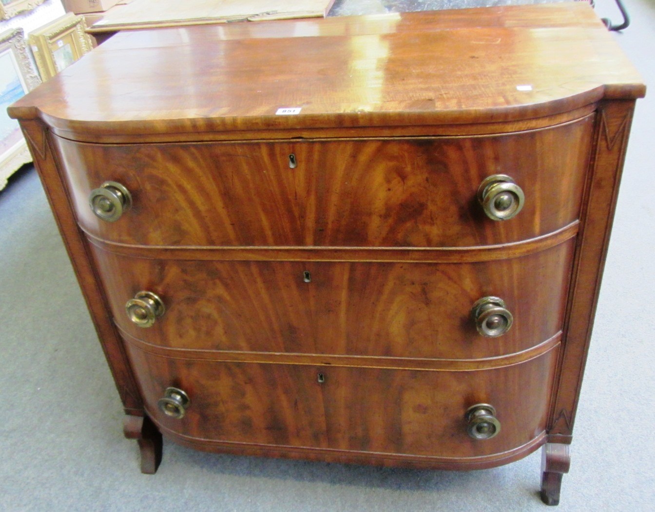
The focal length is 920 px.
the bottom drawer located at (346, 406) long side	2.7 feet
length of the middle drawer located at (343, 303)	2.8 feet
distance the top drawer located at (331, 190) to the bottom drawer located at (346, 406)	1.6 feet
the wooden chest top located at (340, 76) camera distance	5.5 feet
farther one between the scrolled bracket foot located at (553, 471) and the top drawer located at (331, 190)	the scrolled bracket foot
